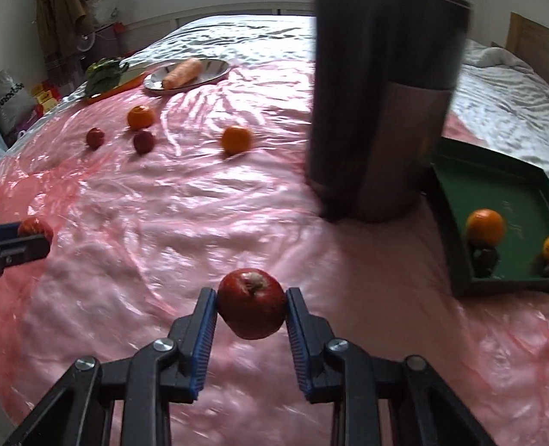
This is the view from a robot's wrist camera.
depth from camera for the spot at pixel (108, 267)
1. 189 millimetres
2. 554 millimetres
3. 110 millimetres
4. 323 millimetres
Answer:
1.
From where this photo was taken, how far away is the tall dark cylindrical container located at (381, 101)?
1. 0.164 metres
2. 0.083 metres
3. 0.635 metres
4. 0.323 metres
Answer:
1.
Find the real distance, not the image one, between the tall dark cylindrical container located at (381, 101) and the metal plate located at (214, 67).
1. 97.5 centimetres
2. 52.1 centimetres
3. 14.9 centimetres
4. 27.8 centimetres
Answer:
2.
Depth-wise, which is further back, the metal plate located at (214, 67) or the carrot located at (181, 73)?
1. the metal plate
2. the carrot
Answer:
1.
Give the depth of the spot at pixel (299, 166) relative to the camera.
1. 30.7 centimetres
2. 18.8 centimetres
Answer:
1.
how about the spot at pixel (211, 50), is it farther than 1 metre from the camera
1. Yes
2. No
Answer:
2.
